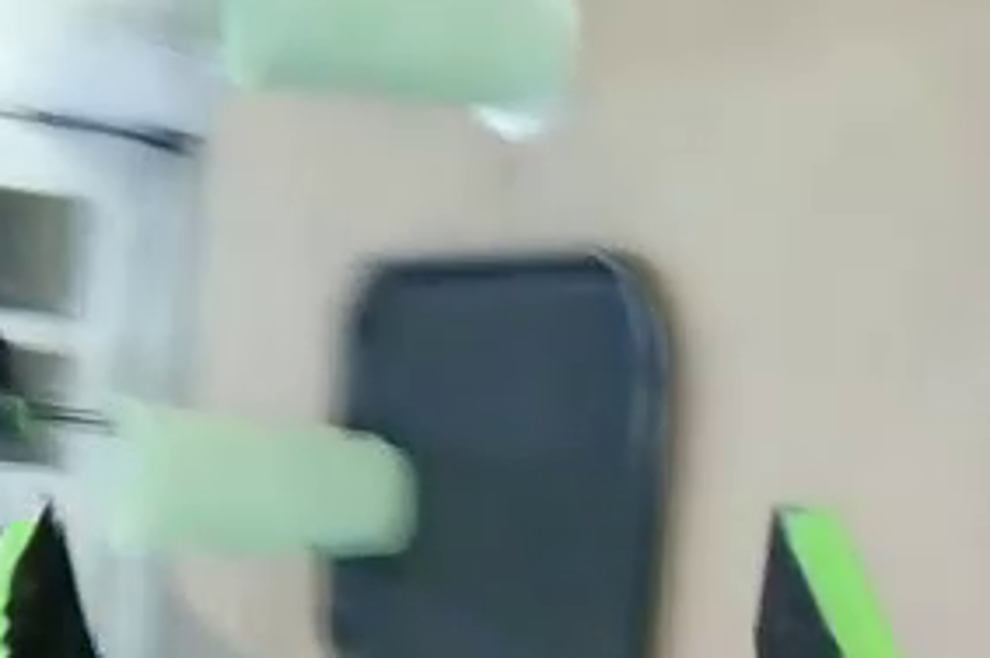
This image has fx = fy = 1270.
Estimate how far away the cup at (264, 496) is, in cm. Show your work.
Actual size ≈ 7.6 cm
Opposite edges: (258, 555), (272, 422)
Size in the image = √((272 − 258)² + (555 − 422)²) = 134 px
Depth = focal length × actual size / size in the image = 1270 × 7.6 / 134 = 72.0 cm
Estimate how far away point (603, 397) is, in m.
0.554
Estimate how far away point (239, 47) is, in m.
0.627
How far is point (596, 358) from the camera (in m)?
0.566
